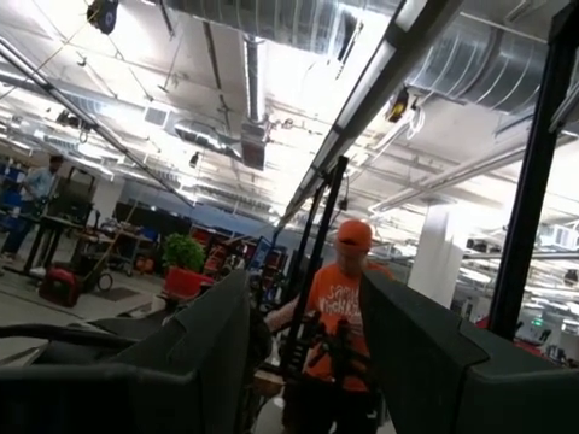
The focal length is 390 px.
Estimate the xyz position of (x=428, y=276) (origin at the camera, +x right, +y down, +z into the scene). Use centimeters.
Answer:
(188.3, 81.1, 536.3)

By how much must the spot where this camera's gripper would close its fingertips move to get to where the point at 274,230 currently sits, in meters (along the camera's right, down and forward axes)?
(-0.240, 0.189, 5.779)

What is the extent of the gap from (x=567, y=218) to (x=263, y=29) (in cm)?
436.8

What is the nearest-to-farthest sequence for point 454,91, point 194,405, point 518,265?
point 194,405 → point 518,265 → point 454,91

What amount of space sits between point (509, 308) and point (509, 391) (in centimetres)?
72.3

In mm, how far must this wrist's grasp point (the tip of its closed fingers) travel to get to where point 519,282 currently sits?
695

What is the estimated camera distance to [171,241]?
6.555 feet

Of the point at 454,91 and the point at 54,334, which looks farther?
the point at 454,91

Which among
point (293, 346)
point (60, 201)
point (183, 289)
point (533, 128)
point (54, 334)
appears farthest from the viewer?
point (60, 201)

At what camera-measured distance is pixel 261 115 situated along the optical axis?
4.466 metres

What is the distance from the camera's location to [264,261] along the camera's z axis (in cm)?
528.3

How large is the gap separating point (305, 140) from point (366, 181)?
1226 mm

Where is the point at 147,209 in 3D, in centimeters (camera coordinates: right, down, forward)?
(-218.0, -12.0, 590.6)

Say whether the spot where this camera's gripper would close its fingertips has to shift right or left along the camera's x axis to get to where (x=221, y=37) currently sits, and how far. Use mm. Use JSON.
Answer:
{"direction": "left", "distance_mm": 654}

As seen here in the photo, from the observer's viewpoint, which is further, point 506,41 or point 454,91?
point 454,91

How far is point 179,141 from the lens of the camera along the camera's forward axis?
5.873 meters

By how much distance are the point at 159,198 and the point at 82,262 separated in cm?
146.1

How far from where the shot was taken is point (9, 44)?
4.515 meters

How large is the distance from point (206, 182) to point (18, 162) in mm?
2630

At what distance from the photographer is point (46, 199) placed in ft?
16.750

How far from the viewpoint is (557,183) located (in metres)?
4.057

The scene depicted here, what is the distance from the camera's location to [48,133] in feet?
18.817

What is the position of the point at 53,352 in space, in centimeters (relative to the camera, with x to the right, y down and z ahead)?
(-15.8, 9.1, 25.2)

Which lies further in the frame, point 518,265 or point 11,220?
point 11,220

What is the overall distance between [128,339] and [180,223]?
5.843 m

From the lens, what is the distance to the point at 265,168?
234.79 inches

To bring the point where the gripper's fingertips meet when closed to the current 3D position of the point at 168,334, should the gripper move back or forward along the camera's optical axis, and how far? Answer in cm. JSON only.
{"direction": "back", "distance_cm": 4.4}
